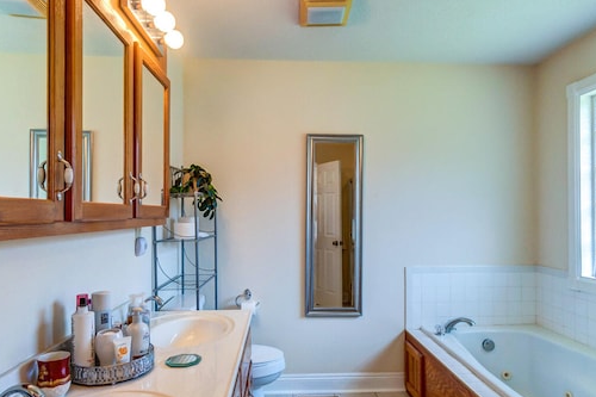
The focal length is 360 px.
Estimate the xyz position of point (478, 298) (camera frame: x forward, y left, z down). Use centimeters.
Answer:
(282, -140, 78)

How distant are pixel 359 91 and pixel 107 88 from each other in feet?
6.45

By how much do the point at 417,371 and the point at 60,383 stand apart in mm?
2211

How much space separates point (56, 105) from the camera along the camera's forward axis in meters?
0.86

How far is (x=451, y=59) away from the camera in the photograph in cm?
271

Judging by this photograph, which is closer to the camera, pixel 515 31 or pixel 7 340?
pixel 7 340

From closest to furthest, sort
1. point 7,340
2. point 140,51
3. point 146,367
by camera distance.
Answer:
point 7,340 < point 146,367 < point 140,51

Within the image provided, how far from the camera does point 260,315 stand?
270 centimetres

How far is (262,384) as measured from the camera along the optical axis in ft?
7.14

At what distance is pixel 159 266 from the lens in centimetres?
213

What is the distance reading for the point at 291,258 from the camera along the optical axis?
271 centimetres

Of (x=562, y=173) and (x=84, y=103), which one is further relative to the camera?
(x=562, y=173)

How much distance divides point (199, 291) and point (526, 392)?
241 centimetres

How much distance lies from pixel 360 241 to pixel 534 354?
1474 millimetres

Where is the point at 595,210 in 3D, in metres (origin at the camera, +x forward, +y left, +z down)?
(2.42, -1.97, 0.08)

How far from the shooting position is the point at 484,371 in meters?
2.07

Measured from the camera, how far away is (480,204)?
282 cm

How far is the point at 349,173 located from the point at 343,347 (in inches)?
51.8

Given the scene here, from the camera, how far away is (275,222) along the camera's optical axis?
8.88ft

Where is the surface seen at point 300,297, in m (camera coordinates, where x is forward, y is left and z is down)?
(2.72, -0.02, 0.74)

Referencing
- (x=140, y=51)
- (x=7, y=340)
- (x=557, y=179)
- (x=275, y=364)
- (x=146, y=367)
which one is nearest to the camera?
(x=7, y=340)

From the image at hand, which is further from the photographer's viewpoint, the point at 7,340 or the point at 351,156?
the point at 351,156

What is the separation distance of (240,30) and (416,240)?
1952 mm
